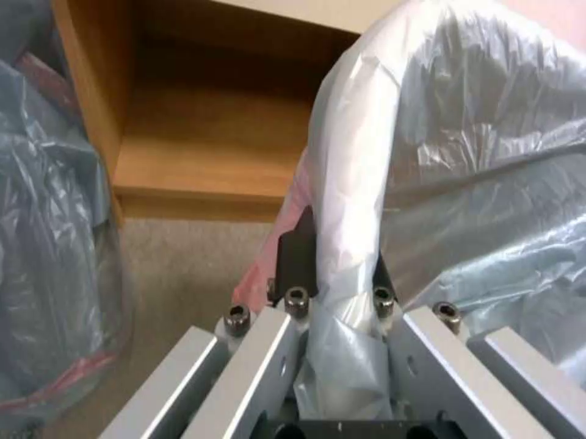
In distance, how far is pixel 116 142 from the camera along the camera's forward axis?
1.314ft

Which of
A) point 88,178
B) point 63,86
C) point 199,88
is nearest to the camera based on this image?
point 88,178

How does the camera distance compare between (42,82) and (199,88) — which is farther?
(199,88)

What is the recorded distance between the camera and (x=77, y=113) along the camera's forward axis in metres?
0.367

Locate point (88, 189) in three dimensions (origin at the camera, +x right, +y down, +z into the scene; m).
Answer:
(-0.236, -0.026, 0.343)

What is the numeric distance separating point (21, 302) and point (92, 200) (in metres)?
0.104

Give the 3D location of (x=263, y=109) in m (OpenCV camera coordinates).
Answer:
(-0.053, -0.151, 0.545)

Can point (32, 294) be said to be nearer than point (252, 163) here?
Yes

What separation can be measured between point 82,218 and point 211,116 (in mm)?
233

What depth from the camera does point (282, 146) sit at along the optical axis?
513 millimetres

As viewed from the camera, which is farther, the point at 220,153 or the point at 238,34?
the point at 238,34

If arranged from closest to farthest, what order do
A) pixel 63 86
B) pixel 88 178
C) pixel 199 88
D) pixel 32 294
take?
pixel 32 294
pixel 88 178
pixel 63 86
pixel 199 88

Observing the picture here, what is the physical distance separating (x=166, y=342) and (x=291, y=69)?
46.4 centimetres

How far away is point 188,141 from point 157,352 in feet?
0.761

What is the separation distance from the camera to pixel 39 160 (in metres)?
0.296

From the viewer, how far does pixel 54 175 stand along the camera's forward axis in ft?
1.010

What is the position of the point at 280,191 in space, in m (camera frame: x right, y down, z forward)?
(-0.018, -0.032, 0.463)

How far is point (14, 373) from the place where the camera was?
0.286m

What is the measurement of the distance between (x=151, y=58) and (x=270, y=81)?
217mm

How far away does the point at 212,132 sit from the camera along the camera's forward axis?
484 millimetres

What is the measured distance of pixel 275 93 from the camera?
580 mm

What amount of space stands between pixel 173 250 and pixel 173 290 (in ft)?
0.162

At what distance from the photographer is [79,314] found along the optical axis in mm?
318
